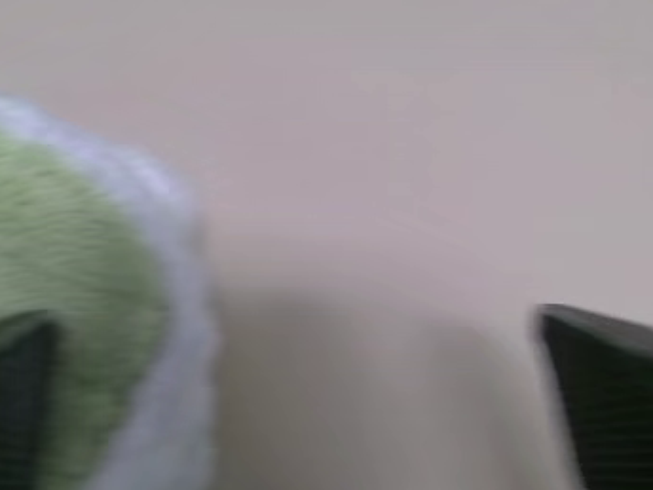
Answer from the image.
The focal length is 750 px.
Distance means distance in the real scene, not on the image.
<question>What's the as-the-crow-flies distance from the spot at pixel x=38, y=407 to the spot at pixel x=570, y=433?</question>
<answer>62 mm</answer>
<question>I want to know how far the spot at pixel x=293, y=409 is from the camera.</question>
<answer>107 mm</answer>
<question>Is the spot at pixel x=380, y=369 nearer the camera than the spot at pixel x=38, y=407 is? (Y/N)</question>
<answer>N</answer>
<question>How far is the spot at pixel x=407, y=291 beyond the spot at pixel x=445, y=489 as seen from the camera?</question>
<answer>23 mm</answer>
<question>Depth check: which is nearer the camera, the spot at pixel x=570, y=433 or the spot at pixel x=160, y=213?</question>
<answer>the spot at pixel x=570, y=433</answer>
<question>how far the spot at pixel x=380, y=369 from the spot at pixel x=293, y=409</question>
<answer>16 mm</answer>
